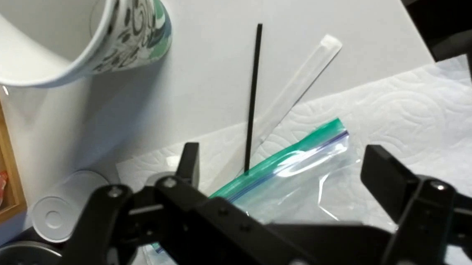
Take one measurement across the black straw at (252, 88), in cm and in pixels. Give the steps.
Physical size ≈ 12.0 cm
Edges: (245, 174), (259, 23)
Apparent size = sqrt((259 - 245)^2 + (174 - 23)^2) = 152 px
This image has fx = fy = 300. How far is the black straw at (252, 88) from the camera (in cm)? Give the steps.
Distance from the camera = focal length * physical size / apparent size = 300 * 12.0 / 152 = 23.7 cm
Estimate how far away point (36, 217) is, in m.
0.23
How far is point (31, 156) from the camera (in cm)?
27.9
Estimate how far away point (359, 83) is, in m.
0.23
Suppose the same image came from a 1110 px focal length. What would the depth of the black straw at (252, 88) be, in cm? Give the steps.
Distance from the camera = focal length * physical size / apparent size = 1110 * 12.0 / 152 = 87.6 cm
